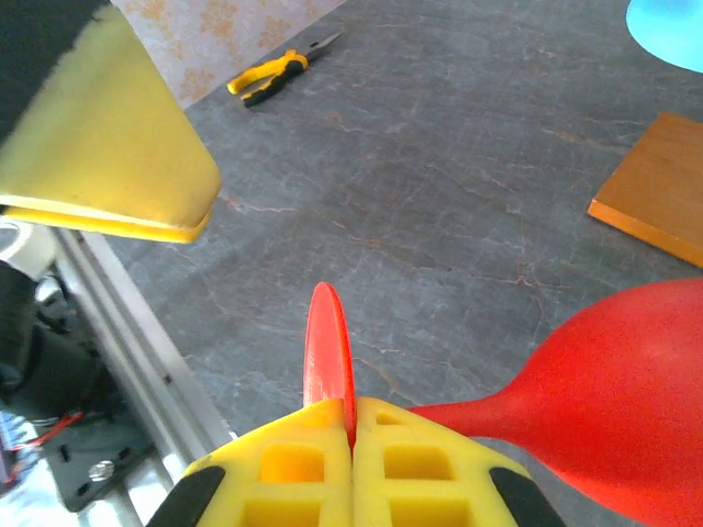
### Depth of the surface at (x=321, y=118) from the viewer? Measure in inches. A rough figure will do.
19 inches.

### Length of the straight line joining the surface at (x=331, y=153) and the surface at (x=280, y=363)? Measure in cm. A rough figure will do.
23 centimetres.

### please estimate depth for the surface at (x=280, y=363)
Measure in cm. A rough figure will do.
34 centimetres.

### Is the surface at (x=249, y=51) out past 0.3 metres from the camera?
Yes.

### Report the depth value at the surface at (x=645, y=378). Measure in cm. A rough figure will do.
11 centimetres.

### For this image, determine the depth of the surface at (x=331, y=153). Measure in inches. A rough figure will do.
18 inches.

